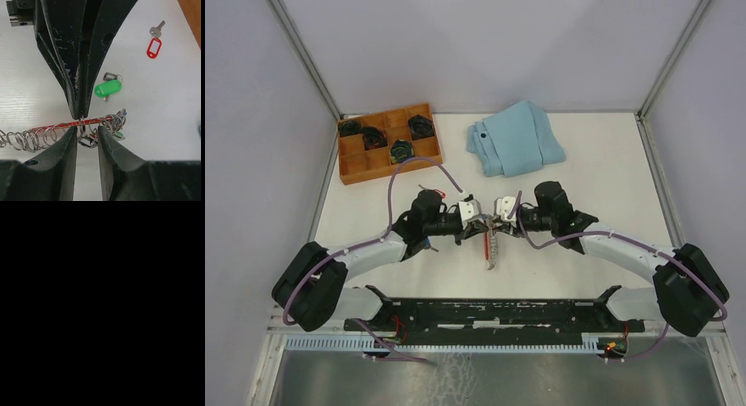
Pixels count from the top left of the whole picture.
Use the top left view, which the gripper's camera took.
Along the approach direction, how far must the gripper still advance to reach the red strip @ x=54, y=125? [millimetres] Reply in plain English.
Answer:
To be level with the red strip @ x=54, y=125, the gripper must still advance 64 millimetres.
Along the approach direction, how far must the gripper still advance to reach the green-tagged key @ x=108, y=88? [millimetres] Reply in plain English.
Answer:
To be level with the green-tagged key @ x=108, y=88, the gripper must still advance 128 millimetres.
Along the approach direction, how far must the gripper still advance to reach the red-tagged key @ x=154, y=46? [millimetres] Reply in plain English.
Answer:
To be level with the red-tagged key @ x=154, y=46, the gripper must still advance 231 millimetres.
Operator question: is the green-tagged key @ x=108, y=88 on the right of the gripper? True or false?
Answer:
True.
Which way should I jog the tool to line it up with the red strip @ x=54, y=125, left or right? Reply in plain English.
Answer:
In this image, the red strip @ x=54, y=125 sits on the gripper's left.
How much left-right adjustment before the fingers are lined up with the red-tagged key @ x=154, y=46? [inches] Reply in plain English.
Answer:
Measured left/right from the fingertips, the red-tagged key @ x=154, y=46 sits 5.1 inches right.
